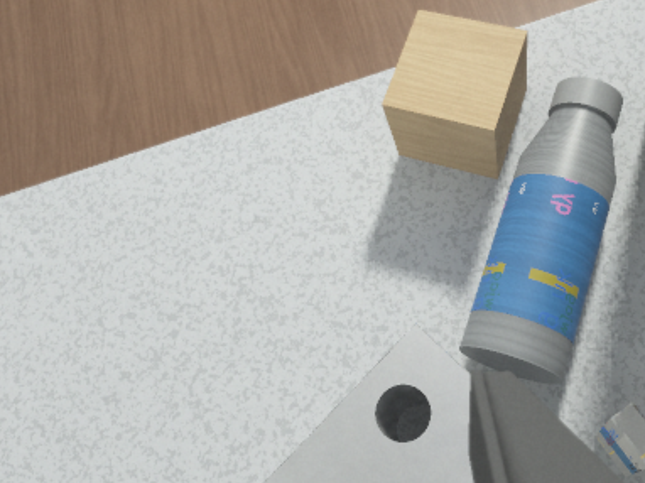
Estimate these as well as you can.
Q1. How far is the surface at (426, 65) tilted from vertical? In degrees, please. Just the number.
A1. 90

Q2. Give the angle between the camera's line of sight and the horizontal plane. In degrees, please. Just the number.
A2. 66

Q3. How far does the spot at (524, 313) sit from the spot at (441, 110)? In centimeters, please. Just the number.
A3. 9

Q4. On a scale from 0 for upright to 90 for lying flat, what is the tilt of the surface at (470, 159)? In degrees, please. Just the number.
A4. 0

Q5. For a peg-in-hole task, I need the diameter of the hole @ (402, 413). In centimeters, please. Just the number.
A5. 2

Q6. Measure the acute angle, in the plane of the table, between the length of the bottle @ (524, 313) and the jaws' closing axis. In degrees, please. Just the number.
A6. 69

